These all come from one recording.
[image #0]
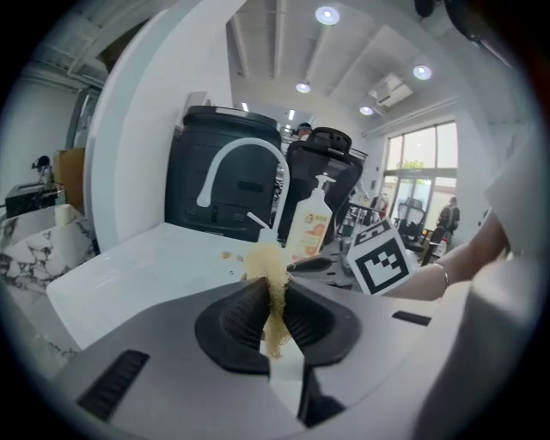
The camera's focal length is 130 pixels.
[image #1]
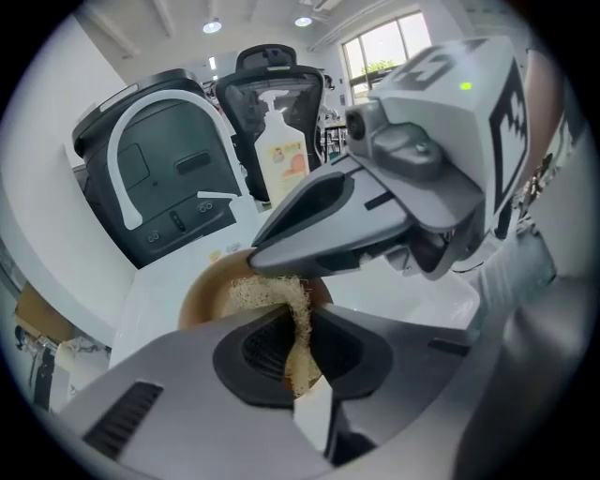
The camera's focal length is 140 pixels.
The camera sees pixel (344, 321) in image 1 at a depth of 5.5 centimeters.
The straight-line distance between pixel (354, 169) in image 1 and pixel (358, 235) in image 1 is 6.1 centimeters.
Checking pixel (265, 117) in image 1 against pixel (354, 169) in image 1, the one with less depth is pixel (354, 169) in image 1.
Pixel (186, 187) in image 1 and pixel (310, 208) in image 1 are 49.5 centimeters apart.
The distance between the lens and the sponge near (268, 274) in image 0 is 9.5 centimeters.
